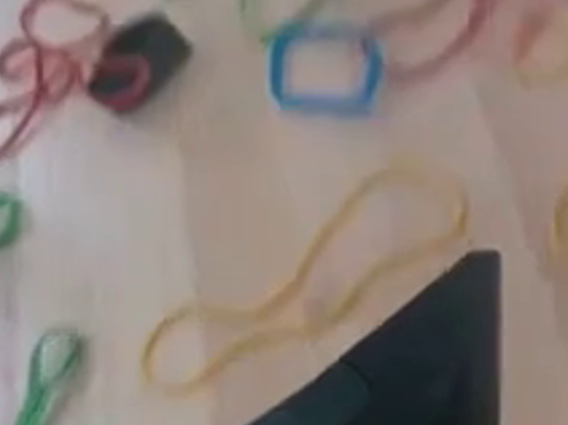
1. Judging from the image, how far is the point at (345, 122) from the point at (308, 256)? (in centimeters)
6
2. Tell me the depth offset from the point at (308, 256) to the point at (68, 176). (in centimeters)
10
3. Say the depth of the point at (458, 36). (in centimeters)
37
